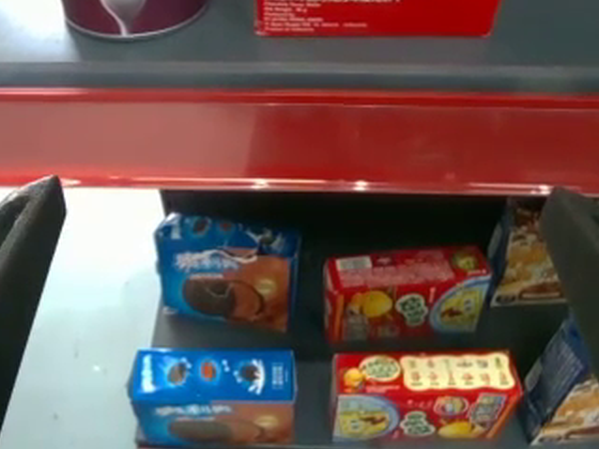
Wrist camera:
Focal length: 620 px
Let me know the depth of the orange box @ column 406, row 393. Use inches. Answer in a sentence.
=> The depth is 19.5 inches.
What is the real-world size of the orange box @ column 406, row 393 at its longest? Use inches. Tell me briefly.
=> Somewhere around 5.9 inches.
